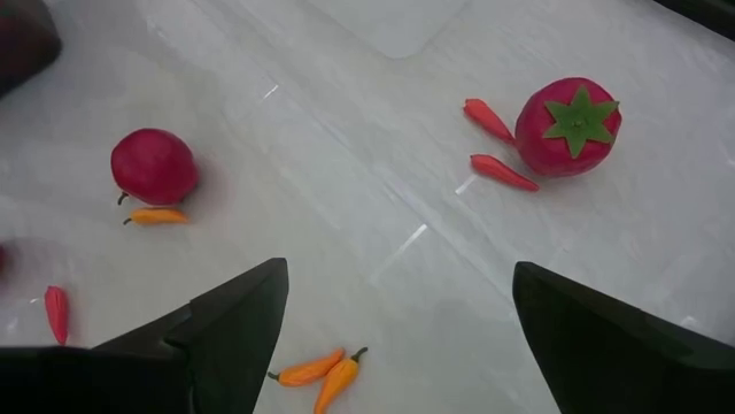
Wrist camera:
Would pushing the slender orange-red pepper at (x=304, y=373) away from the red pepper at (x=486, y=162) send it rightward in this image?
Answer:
no
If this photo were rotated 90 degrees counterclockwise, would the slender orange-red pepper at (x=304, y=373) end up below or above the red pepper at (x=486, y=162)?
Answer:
below
